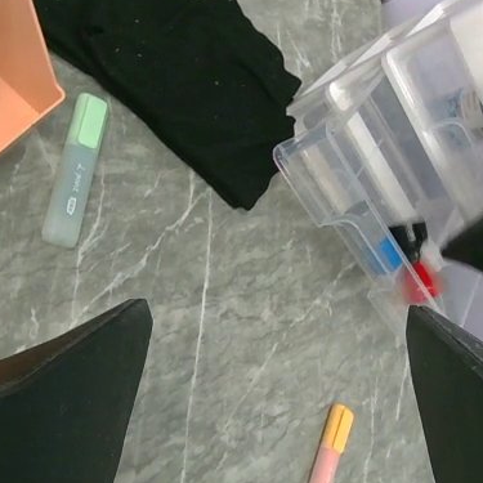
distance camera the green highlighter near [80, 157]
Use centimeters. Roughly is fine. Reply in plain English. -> Seen from the camera, the green highlighter near [80, 157] lies at a depth of 36 cm.
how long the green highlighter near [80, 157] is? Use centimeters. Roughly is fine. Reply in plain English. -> A ruler laid along the green highlighter near [80, 157] would read about 11 cm.
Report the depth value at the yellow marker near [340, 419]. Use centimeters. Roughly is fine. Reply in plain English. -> From the lens, the yellow marker near [340, 419] is about 49 cm away.
